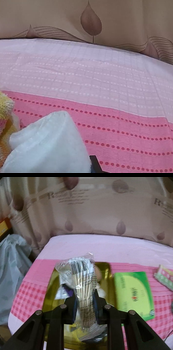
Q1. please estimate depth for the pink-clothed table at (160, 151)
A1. I'd estimate 14.2 centimeters.

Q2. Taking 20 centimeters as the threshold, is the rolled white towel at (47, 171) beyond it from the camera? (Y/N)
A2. N.

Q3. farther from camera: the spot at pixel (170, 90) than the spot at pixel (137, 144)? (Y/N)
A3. Y.

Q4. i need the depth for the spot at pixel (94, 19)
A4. Close to 30.9 centimeters.

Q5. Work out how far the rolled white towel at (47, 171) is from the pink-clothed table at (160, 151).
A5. Close to 13.0 centimeters.

